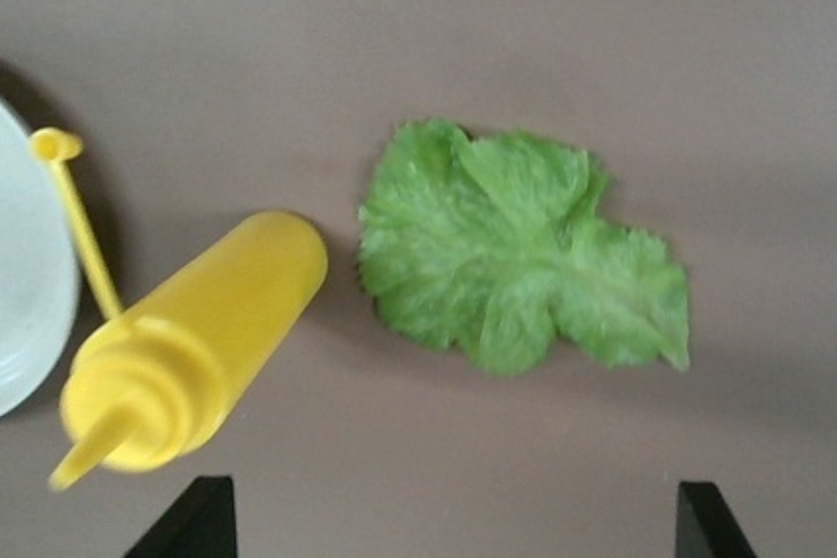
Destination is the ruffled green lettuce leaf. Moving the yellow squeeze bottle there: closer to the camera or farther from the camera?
Farther
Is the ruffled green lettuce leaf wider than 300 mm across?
No
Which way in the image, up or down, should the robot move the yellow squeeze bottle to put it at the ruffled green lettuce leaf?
Up
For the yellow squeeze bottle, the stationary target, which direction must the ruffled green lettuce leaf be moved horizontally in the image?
Left
